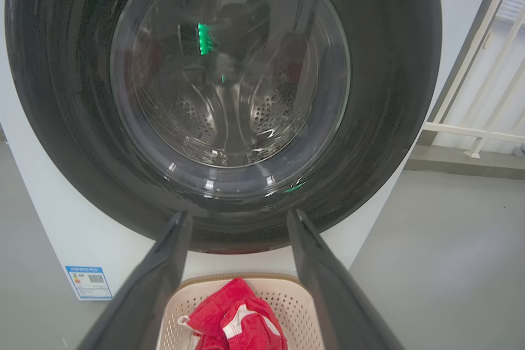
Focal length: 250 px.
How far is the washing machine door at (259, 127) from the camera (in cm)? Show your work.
Real size ≈ 47.3 cm
Edges: (32, 127), (420, 127)
Size in the image = 420 - 32 = 388 px
Depth = focal length * real size / size in the image = 250 * 47.3 / 388 = 30.5 cm
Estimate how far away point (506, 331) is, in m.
0.56
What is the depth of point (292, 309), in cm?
49.0
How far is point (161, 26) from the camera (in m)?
0.28
